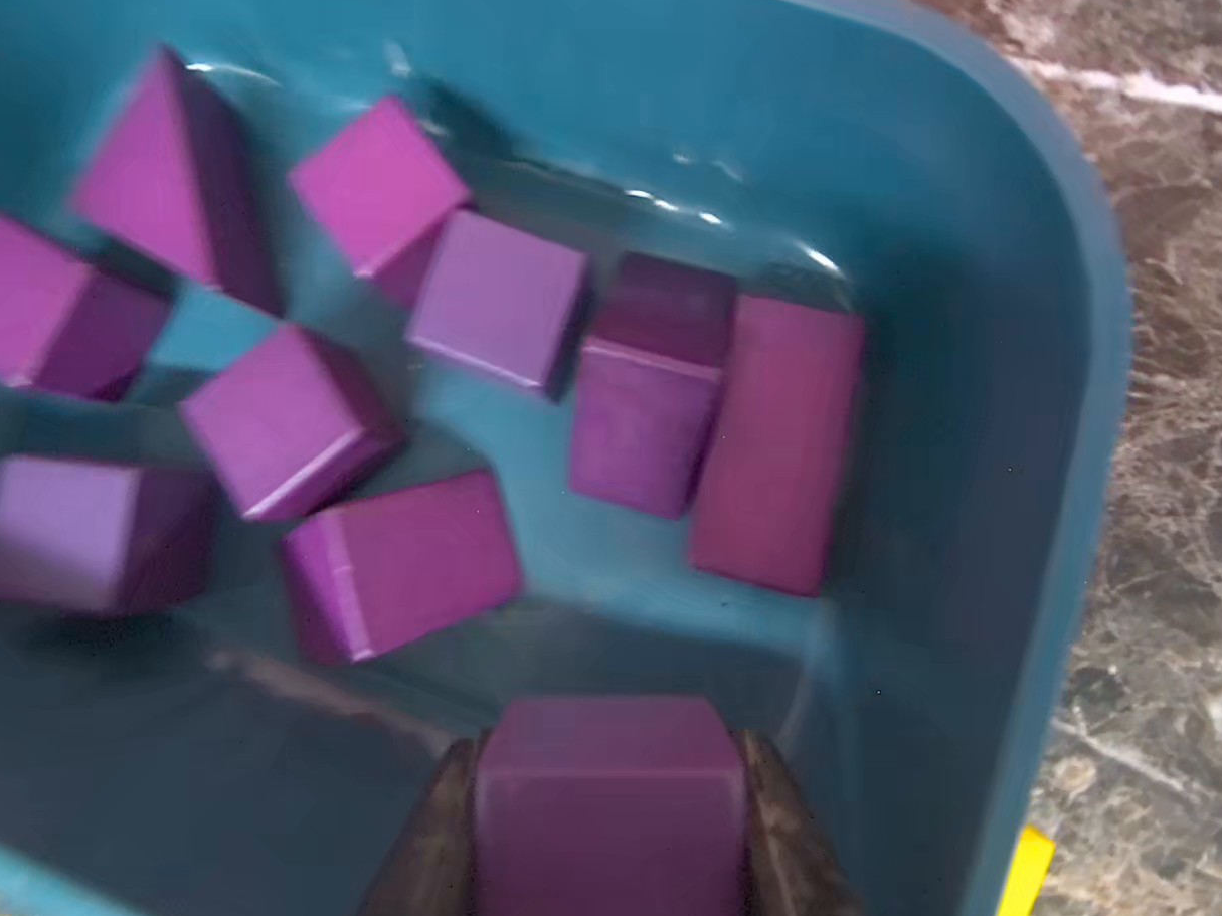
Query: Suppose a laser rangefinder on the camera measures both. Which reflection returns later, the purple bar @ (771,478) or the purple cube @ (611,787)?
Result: The purple bar.
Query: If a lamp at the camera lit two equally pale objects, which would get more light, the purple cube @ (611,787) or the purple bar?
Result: The purple cube.
